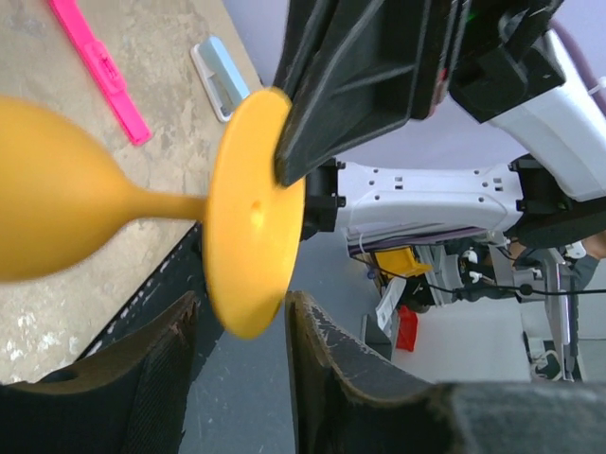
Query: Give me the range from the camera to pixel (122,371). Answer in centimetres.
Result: 7.4
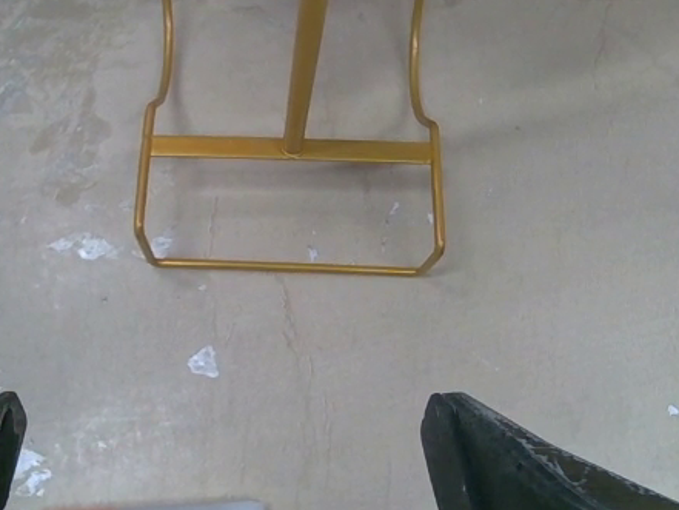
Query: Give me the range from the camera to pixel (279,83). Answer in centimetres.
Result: 40.2
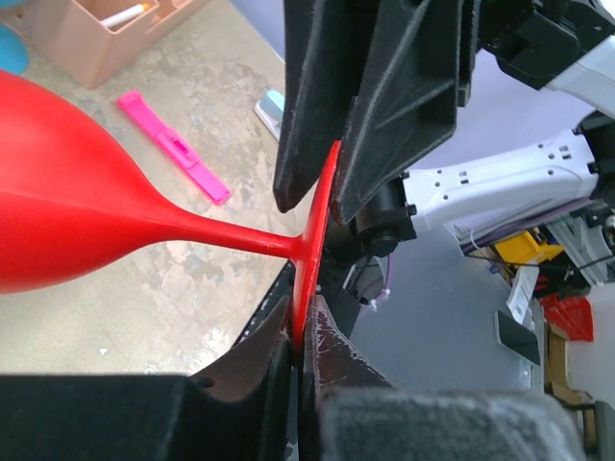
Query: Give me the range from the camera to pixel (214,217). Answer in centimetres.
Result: 49.2
